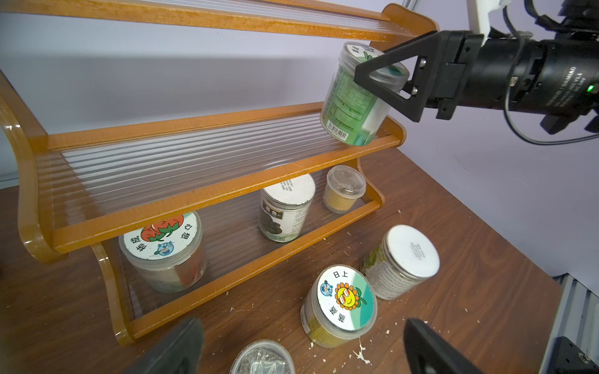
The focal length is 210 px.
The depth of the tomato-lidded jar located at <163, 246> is 236 millimetres.
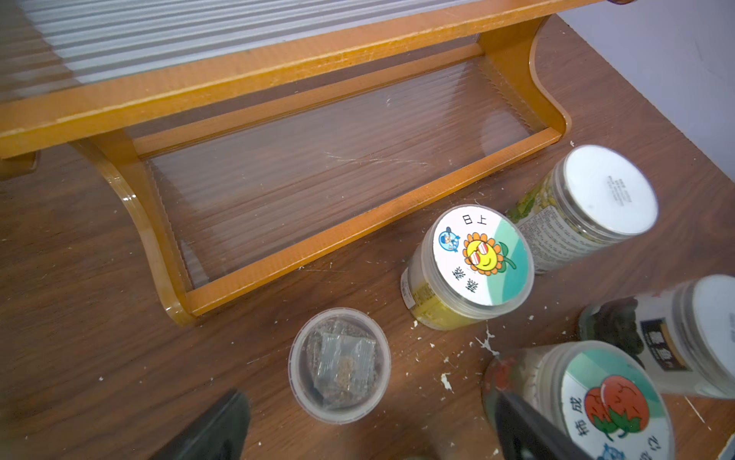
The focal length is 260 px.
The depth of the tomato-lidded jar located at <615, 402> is 165 millimetres.
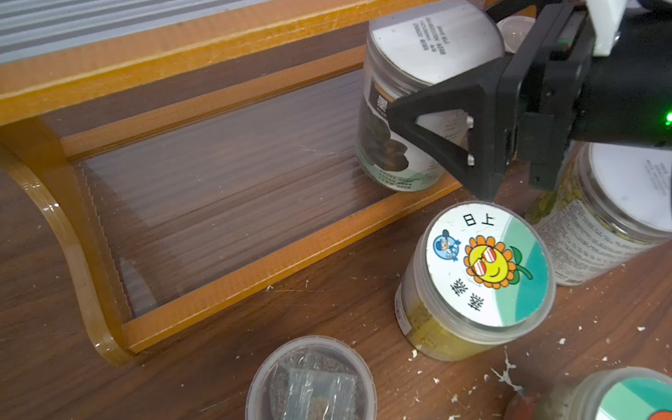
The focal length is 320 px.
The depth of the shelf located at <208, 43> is 155 millimetres.
